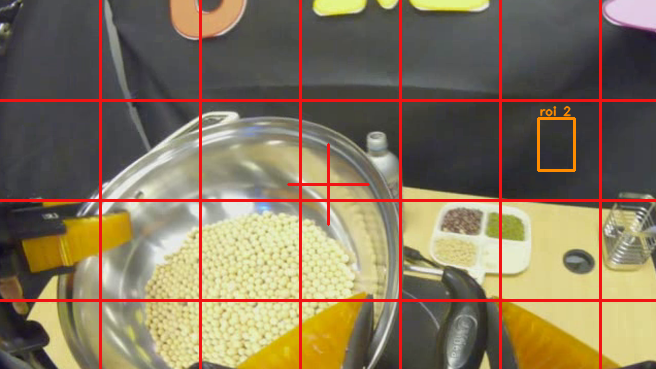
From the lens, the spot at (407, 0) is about 0.54 metres away.
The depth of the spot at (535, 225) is 0.48 metres.
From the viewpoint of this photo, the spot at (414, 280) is 0.41 metres away.
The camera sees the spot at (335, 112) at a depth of 0.76 metres.
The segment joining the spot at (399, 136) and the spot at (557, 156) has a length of 0.35 metres.
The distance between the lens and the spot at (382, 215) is 0.18 metres.
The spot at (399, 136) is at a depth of 0.72 metres.
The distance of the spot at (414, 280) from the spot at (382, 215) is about 0.28 metres.
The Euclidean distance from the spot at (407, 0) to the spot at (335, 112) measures 0.33 metres.
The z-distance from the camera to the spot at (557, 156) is 0.57 metres.
